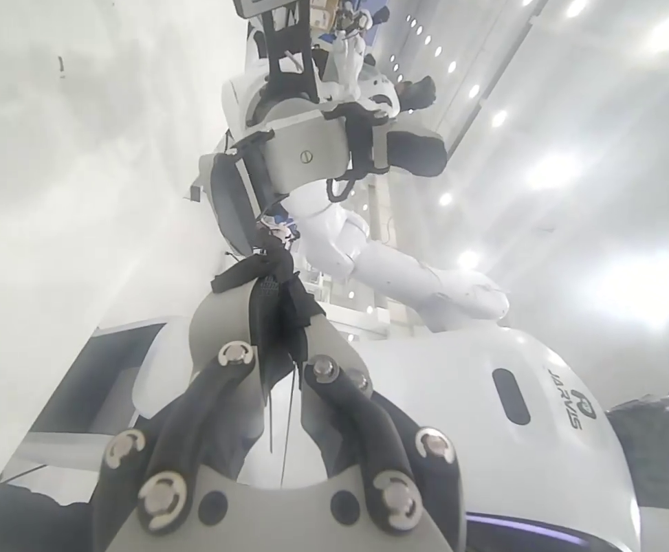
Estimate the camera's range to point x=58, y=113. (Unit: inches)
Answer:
About 7.2 in.
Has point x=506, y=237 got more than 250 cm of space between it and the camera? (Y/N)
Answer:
Y.
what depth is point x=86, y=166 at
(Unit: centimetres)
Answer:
About 21.8 cm.
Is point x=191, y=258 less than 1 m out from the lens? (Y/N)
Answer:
N.
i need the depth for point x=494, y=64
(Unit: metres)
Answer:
About 5.238 m.
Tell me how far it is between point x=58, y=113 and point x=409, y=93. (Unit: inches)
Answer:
About 99.6 in.
